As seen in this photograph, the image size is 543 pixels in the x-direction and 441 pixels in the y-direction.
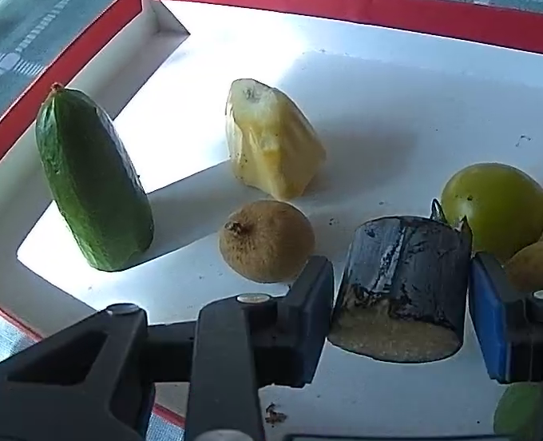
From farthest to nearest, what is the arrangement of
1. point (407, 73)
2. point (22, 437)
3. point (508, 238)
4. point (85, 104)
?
point (407, 73) → point (85, 104) → point (508, 238) → point (22, 437)

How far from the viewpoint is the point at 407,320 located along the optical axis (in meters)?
0.124

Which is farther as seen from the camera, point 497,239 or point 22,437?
point 497,239

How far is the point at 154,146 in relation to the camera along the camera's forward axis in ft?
0.880

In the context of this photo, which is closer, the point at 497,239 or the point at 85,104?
the point at 497,239

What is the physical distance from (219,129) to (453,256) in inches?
6.07

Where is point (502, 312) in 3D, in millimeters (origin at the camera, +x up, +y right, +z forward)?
(-17, 39, 97)

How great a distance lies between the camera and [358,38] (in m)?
0.264

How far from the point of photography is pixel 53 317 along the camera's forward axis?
22.6 cm

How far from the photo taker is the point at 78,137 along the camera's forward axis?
194 millimetres

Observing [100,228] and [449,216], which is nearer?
[449,216]

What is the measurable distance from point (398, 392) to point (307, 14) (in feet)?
0.587

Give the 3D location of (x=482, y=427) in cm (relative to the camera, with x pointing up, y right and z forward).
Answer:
(-6.4, 6.0, 16.5)

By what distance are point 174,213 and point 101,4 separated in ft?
0.636

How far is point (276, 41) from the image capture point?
0.288 m

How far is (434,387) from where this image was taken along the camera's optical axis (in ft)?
0.578

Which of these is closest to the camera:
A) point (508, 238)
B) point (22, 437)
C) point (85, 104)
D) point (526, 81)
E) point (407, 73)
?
point (22, 437)

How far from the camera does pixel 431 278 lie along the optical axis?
0.418 feet

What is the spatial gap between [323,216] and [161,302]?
0.069m

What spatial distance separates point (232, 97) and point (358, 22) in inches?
3.27

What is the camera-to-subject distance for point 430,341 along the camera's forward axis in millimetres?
127

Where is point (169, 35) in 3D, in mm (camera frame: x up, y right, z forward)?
(100, -59, 319)

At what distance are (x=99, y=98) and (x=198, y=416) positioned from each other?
25.8 cm
